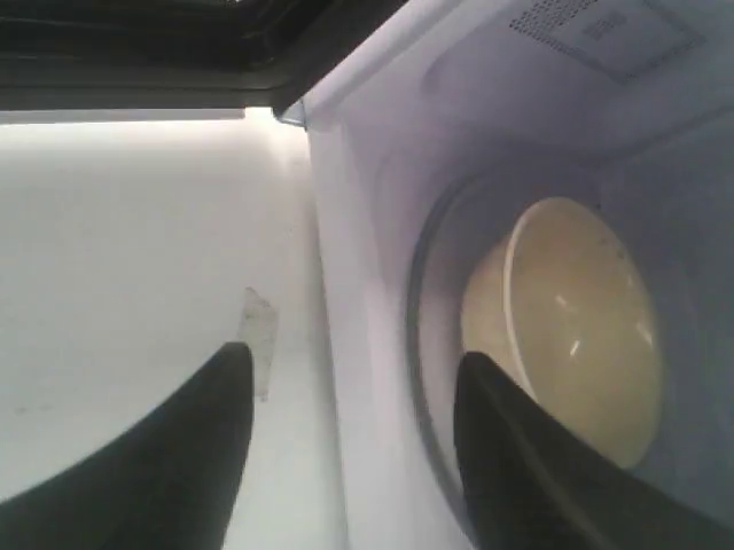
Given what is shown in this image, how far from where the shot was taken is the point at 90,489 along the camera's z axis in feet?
0.215

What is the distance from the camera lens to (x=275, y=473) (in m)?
0.246

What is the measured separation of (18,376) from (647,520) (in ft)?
0.686

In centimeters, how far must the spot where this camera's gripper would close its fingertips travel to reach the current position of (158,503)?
6.0

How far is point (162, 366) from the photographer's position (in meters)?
0.235

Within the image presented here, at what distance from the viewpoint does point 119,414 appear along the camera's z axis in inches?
8.66

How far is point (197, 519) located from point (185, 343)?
0.193 metres

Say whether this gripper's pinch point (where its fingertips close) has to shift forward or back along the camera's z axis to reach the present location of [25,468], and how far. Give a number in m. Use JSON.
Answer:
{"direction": "forward", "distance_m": 0.077}

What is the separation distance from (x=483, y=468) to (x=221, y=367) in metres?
0.051

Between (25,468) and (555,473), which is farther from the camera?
(25,468)

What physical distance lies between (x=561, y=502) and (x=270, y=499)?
195 millimetres

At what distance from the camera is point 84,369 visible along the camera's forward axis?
21.8 centimetres

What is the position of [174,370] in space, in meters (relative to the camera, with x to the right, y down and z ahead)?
(-0.080, 0.050, 0.238)

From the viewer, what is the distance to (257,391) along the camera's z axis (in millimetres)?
96

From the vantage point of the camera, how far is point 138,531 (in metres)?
0.059

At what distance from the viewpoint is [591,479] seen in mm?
77

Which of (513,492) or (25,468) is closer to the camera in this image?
(513,492)

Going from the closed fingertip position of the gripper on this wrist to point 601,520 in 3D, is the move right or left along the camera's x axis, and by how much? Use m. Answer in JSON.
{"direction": "right", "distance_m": 0.026}

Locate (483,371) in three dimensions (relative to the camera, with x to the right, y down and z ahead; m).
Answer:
(0.024, 0.024, 0.113)

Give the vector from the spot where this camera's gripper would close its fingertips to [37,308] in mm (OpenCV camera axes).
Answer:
(-125, -12, 95)

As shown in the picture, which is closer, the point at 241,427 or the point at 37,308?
the point at 241,427

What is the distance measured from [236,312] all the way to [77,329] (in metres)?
0.066

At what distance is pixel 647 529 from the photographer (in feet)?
0.213

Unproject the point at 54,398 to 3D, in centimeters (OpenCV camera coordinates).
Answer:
(-11.4, 5.4, 20.9)

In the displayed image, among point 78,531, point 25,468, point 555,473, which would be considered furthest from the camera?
point 25,468

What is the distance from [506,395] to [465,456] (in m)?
0.021

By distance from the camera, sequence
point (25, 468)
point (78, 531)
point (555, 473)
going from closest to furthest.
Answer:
point (78, 531) < point (555, 473) < point (25, 468)
